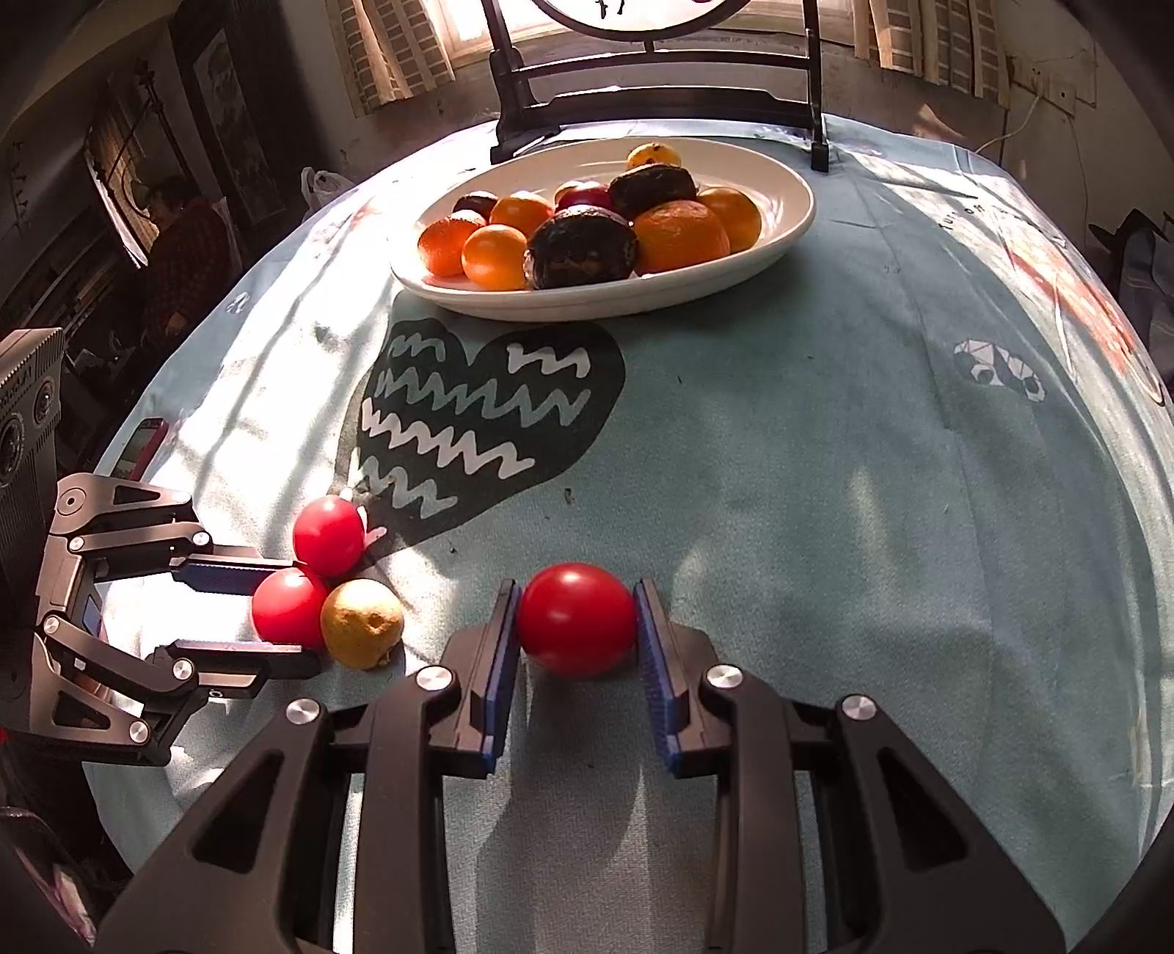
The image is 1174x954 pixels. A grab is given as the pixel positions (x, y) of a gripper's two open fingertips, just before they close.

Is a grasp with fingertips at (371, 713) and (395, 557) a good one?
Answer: Yes

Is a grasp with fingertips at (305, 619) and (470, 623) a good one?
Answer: No

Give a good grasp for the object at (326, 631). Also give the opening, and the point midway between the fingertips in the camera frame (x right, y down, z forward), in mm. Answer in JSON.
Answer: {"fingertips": [[345, 701], [406, 565]], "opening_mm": 52, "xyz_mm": [-68, 50, 131]}

